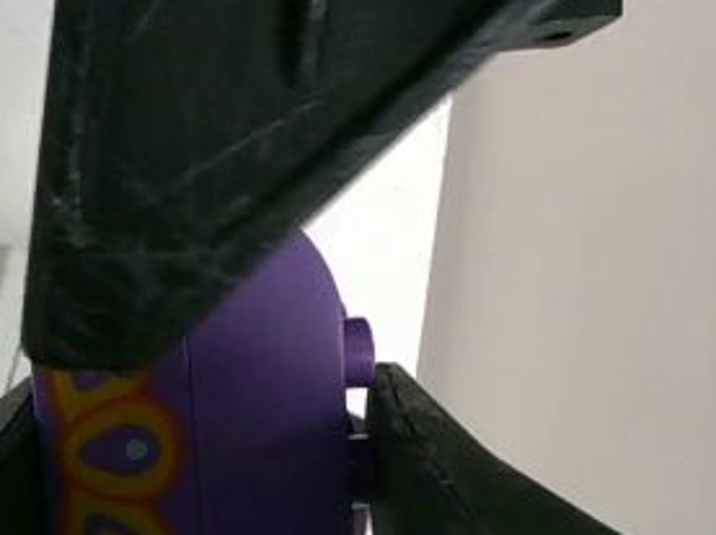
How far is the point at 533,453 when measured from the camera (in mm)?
730

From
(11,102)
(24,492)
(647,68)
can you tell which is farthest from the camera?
(647,68)

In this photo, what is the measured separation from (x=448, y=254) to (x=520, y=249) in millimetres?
58

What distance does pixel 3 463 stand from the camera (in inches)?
4.16

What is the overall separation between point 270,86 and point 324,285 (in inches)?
1.45

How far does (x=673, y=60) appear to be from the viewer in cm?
76.8

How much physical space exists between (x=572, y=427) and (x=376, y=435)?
615mm

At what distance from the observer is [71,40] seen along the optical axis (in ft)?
0.297

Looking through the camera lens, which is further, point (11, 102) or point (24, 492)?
point (11, 102)

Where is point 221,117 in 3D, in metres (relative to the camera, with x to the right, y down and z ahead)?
(-0.013, -0.014, 0.095)

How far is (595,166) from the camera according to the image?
771mm

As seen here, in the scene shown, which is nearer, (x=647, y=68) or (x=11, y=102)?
(x=11, y=102)

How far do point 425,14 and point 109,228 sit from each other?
36mm

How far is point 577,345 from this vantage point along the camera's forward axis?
73.8 centimetres

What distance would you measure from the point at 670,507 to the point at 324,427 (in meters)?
0.603

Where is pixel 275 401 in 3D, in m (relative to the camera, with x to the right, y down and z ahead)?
(-0.010, 0.016, 0.125)

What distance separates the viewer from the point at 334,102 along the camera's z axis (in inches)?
3.84

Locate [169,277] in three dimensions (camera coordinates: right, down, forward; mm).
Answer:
(-18, 1, 96)

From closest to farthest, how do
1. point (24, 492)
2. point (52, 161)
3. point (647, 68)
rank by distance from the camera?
1. point (52, 161)
2. point (24, 492)
3. point (647, 68)

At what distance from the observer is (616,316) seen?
2.399 ft

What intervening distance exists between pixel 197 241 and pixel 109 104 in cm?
1.5

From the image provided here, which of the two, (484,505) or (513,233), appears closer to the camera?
(484,505)

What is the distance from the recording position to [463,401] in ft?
2.509
